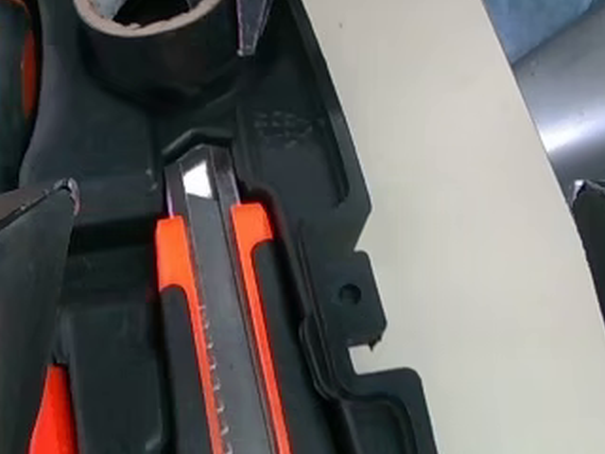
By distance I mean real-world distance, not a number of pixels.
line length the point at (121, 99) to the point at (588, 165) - 0.309 metres
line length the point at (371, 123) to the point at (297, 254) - 0.061 metres
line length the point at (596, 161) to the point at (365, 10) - 0.233 metres
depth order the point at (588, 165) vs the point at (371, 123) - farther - The point at (588, 165)
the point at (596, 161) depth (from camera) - 0.420 metres
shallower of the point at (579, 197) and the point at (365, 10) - The point at (579, 197)
